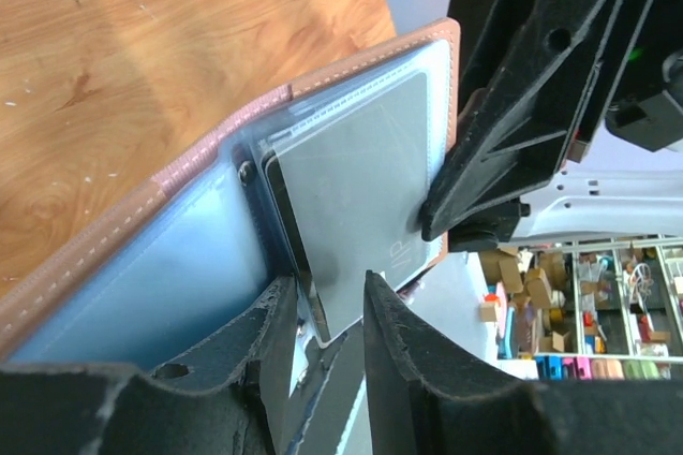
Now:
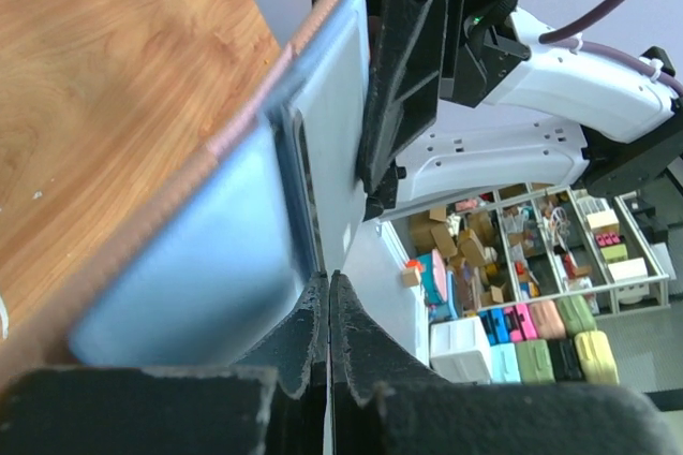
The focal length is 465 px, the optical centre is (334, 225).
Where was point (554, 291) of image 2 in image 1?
[622, 351]
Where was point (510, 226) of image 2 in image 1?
[585, 274]
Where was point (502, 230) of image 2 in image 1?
[575, 276]
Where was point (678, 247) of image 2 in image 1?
out of view
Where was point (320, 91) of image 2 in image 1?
moved
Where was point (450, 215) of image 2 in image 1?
[522, 250]
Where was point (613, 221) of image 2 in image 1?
out of view
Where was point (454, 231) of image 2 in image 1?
[523, 267]
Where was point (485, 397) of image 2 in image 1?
on the gripper
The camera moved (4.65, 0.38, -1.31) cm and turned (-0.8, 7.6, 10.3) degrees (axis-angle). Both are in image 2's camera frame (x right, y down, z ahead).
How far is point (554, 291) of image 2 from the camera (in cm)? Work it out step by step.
Match in image 1: (622, 351)
Lens distortion: small
Corrected for the turn = (622, 351) rotated by (0.8, -7.6, -10.3) degrees = (558, 291)
Parallax in x = 558 - 554 = 4 px, too small to triangulate
Depth by eye: about 429.2 cm
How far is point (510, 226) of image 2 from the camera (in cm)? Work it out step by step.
Match in image 1: (585, 274)
Lens distortion: small
Corrected for the turn = (585, 274) rotated by (0.8, -7.6, -10.3) degrees = (514, 227)
Parallax in x = 514 - 510 = 4 px, too small to triangulate
Depth by eye: about 488.5 cm
